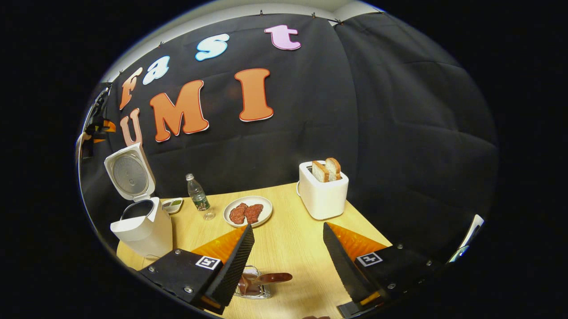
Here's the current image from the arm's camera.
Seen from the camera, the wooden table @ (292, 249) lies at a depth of 320 mm.
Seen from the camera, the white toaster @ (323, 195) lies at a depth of 379 mm.
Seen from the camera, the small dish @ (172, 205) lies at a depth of 577 mm.
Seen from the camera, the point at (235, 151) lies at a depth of 664 mm.
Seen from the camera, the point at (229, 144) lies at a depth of 648 mm.
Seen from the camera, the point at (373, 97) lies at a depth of 533 mm.
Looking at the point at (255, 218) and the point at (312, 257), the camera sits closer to the point at (312, 257).
